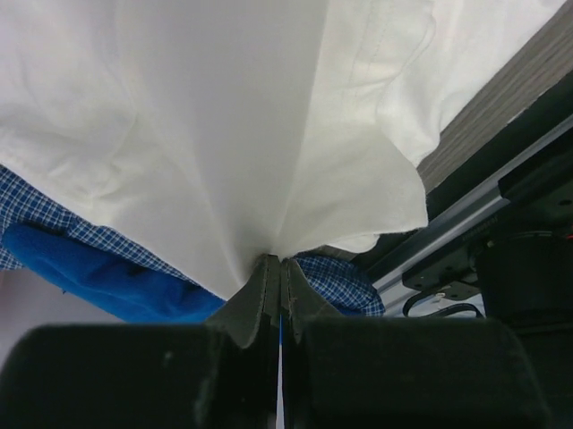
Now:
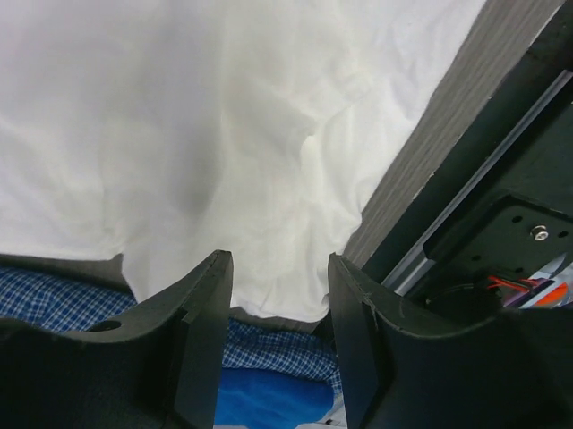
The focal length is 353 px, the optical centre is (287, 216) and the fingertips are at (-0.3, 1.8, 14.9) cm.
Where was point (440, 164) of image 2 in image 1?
[558, 79]
